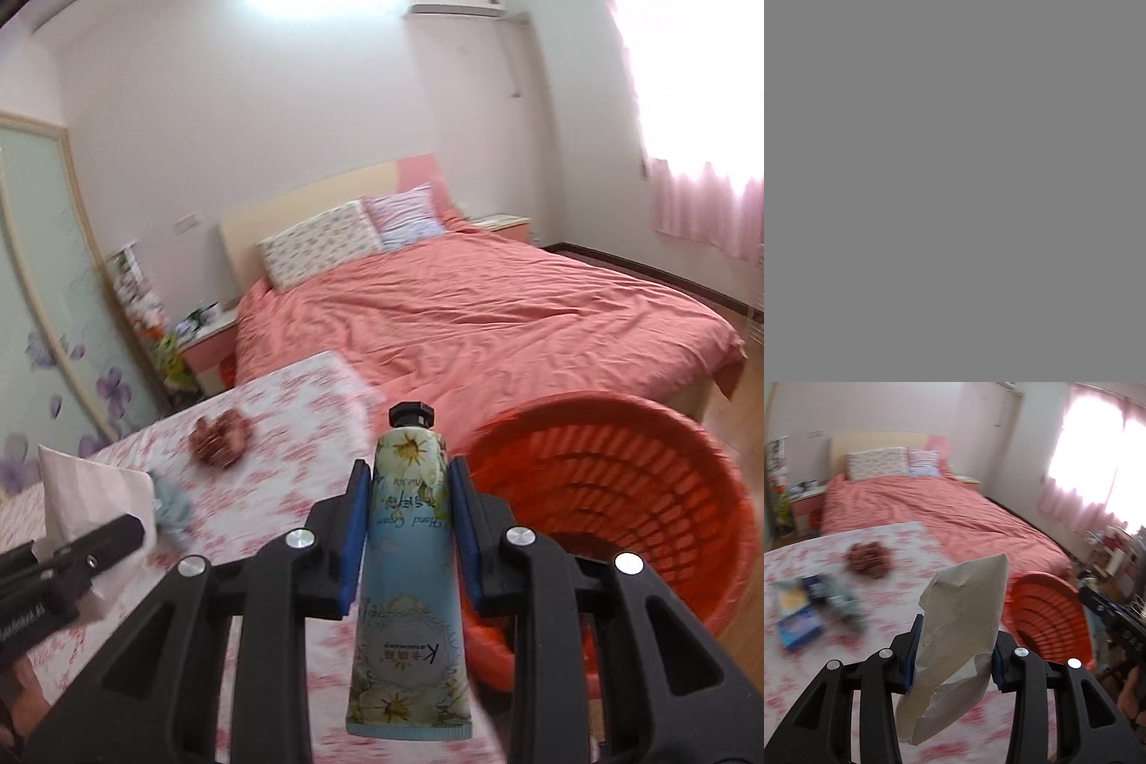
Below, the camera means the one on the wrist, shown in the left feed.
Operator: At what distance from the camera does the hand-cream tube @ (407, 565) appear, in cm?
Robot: Estimated at 8.7 cm.
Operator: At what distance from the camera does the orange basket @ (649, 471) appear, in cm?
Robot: Estimated at 29.4 cm.
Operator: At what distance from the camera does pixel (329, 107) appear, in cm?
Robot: Estimated at 186.8 cm.
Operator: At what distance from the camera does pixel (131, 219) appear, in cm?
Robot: Estimated at 177.6 cm.
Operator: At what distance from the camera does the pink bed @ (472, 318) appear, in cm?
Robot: Estimated at 110.7 cm.
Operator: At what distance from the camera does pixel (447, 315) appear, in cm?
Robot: Estimated at 118.4 cm.
